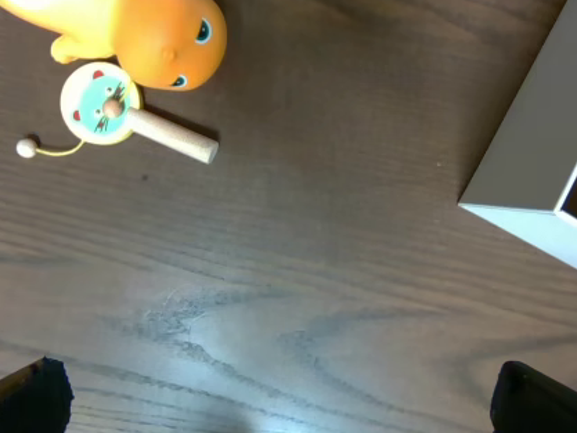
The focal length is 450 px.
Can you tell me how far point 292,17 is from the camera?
0.289 meters

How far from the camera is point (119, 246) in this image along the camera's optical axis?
0.291m

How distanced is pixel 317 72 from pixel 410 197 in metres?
0.102

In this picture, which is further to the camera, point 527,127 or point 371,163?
point 371,163

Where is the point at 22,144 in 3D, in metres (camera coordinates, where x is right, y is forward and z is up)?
(-0.167, 0.276, 0.045)

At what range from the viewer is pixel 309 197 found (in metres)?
0.297

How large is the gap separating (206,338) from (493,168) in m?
0.214

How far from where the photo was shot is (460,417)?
0.315 meters

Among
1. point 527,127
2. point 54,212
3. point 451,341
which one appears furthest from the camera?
point 451,341

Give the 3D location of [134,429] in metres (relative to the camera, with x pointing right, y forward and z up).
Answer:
(-0.105, 0.300, -0.146)

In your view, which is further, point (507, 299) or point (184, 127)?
point (507, 299)

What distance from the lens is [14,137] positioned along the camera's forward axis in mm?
282

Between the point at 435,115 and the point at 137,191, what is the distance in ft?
0.659

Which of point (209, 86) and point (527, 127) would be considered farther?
point (209, 86)

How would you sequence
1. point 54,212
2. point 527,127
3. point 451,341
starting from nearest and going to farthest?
point 527,127 < point 54,212 < point 451,341

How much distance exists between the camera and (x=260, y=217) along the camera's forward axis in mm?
296

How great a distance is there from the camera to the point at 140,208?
0.953ft

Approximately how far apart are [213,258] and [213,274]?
11mm

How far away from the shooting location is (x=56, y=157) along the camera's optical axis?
0.284 m

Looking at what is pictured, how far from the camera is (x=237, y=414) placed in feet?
0.998

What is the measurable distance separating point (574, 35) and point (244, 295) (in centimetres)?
25.1

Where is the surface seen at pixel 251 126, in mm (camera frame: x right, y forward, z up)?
(-24, 292, 58)

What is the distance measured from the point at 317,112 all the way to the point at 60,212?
17.9cm
